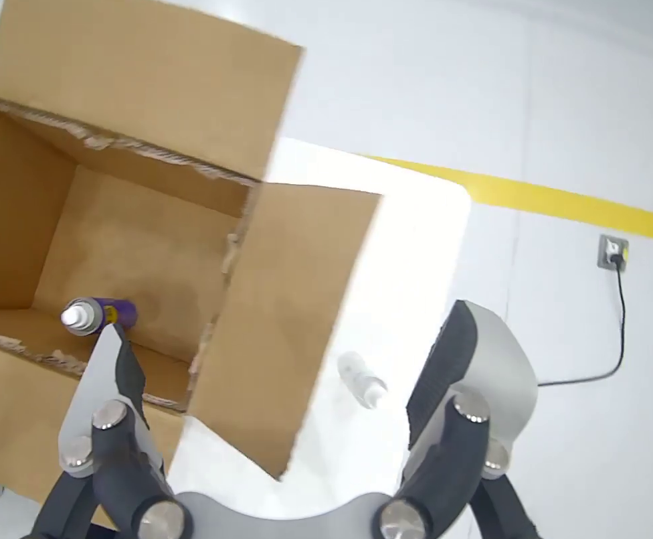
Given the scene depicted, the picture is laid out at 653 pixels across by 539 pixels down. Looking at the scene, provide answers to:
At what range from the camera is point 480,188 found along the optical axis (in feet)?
3.895

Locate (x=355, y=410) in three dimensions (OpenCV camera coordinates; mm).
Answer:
(41, 207, 456)

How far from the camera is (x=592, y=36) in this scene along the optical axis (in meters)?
1.326

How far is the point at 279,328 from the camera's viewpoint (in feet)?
0.867

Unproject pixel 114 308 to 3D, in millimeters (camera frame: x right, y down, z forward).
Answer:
(-267, 51, 378)

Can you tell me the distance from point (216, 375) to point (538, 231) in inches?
50.18

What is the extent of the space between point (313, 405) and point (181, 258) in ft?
0.927

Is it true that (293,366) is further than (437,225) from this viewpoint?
No

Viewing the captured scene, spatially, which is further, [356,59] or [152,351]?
[356,59]

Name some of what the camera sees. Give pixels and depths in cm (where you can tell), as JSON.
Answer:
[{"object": "small clear bottle", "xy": [362, 380]}, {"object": "white cap", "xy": [75, 317], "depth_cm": 32.8}, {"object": "black cable", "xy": [622, 313]}]

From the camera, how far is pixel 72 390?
0.275 metres

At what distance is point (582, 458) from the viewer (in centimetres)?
112.1

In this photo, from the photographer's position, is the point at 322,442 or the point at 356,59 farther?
the point at 356,59

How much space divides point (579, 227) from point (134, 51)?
144.3cm

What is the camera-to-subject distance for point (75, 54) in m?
0.291

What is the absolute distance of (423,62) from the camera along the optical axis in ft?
3.975

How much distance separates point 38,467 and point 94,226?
1.026 ft

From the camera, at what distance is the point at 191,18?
11.61 inches
